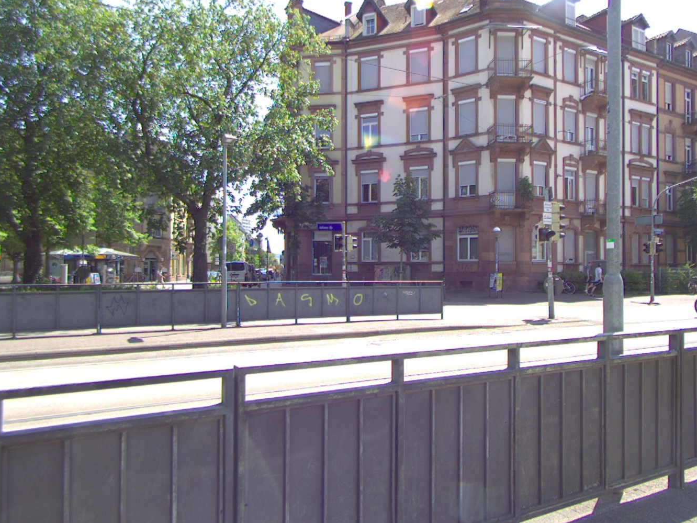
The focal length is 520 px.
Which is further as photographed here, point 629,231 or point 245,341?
point 629,231

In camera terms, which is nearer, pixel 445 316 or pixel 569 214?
pixel 445 316

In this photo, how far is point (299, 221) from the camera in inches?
1355

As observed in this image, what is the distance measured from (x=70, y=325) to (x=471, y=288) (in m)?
23.2

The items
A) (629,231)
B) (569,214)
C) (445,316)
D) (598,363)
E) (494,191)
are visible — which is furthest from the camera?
(629,231)

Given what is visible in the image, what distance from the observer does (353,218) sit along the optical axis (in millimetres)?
34089

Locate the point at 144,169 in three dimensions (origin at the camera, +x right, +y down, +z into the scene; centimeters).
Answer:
(-783, -340, 1992)

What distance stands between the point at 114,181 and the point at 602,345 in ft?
49.8

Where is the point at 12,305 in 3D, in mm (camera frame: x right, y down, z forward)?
(-6260, 796, 9724)

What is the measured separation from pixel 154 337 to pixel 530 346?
22.2 feet

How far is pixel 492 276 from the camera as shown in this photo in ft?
86.5

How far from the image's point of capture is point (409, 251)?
109 feet

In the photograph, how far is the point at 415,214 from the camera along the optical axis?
28291mm

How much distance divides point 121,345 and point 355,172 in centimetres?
2654

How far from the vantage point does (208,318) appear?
11448mm

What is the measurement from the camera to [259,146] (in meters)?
16.2

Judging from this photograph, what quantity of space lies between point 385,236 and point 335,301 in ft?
51.5

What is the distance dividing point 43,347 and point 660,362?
9.74m

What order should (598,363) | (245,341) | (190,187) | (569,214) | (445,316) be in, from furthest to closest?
(569,214) → (190,187) → (445,316) → (245,341) → (598,363)

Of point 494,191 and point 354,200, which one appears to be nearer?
point 494,191

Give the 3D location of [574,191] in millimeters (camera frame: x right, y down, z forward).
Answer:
(14432, -4274, 32607)

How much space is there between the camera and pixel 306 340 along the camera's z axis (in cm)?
1012

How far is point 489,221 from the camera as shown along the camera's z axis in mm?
29893
